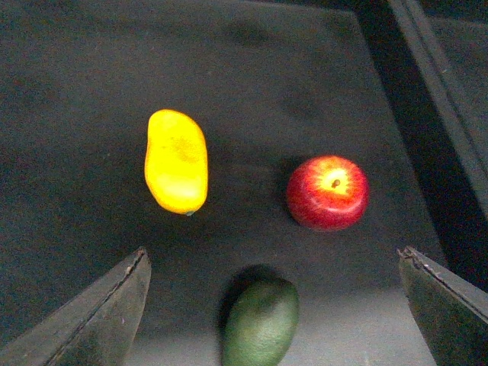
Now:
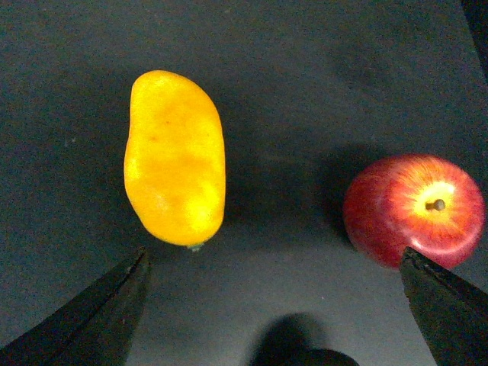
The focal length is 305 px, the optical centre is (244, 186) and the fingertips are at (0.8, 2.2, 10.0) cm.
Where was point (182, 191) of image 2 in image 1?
[180, 176]
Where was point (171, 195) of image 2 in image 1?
[173, 179]
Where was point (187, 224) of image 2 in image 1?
[184, 195]
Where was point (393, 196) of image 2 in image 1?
[309, 178]
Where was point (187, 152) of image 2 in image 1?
[183, 155]
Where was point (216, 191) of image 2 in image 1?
[201, 176]
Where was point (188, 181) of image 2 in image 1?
[184, 171]
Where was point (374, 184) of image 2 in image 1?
[299, 173]
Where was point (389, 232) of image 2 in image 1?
[307, 199]
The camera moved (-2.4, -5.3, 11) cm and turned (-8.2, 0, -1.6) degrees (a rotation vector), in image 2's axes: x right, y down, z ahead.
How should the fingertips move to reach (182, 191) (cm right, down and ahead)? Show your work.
In image 1: (180, 176)
Lens distortion: small
With the camera's turn undone = (180, 176) rotated by (8.2, 0, 1.6) degrees = (180, 130)
Shift in y = 130 - 191 = -61 px
Pixels from centre = 130 - 186 = -56 px
Depth = (focal length × move down - pixels from centre × move ahead) / shift = (305 × (-5.3) - (-56) × 11) / (-61) = (-1616.5 - (-616)) / (-61) = -1000.5 / (-61) = 16.4 cm
Right of the camera = (x - centre x) × depth / focal length = (182 - 244) × 16.4 / 305 = -3.3 cm
Down from the camera = (y - centre y) × depth / focal length = (191 - 186) × 16.4 / 305 = 0.3 cm
Offset = (right, down, depth) - fingertips = (-3.3, 0.3, 16.4) - (0.8, 2.2, 10.0) = (-4.1, -1.9, 6.4) cm
Is that point where the fingertips would close? no
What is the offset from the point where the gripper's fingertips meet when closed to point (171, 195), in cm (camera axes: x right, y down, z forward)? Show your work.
In image 1: (173, 179)
Lens distortion: small
With the camera's turn undone = (173, 179) rotated by (8.2, 0, 1.6) degrees = (173, 133)
Shift in y = 133 - 195 = -62 px
Pixels from centre = 133 - 186 = -53 px
Depth = (focal length × move down - pixels from centre × move ahead) / shift = (305 × (-5.3) - (-53) × 11) / (-62) = (-1616.5 - (-583)) / (-62) = -1033.5 / (-62) = 16.7 cm
Right of the camera = (x - centre x) × depth / focal length = (171 - 244) × 16.7 / 305 = -4.0 cm
Down from the camera = (y - centre y) × depth / focal length = (195 - 186) × 16.7 / 305 = 0.5 cm
Offset = (right, down, depth) - fingertips = (-4.0, 0.5, 16.7) - (0.8, 2.2, 10.0) = (-4.8, -1.7, 6.7) cm
Is that point where the fingertips would close? no
